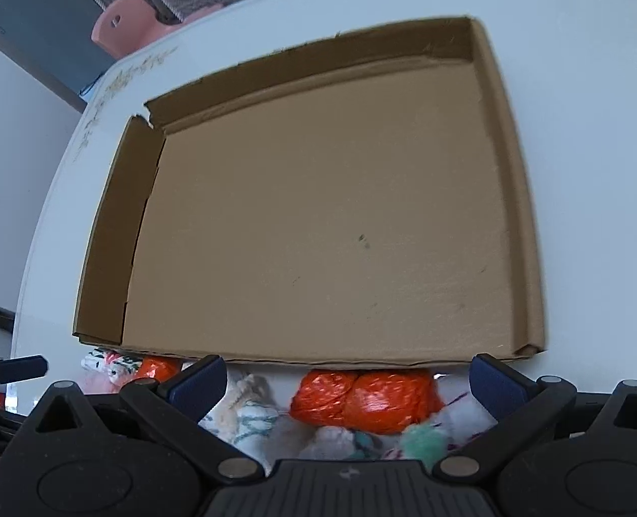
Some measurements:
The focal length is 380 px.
Measure the straight-line distance from the surface at x=529, y=100 to the surface at x=542, y=74. Measure in mm. Return JSON.
=> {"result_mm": 30}
Measure the straight-line distance from the surface at x=369, y=68 to the surface at x=579, y=149. Measure in mm. Return JSON.
=> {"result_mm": 161}
Measure the straight-line distance from the surface at x=596, y=74 to the surface at x=383, y=265. Measure in mm. Return JSON.
=> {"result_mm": 219}
What's the distance to the surface at x=596, y=74 from the camera position (mm)? Return JSON.
=> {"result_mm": 196}
Check whether the distance from the camera to the surface at x=529, y=100 is below 100 mm. Return JSON.
=> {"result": false}
Depth check: which is nearer the camera, the surface at x=579, y=149 or the surface at x=369, y=68? Return JSON.
=> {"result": "surface at x=579, y=149"}
Need depth of the surface at x=337, y=285 from the camera. Measure in mm. Return JSON.
=> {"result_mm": 214}
distance camera the surface at x=542, y=74
Measure in mm. Return JSON.
=> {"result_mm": 214}
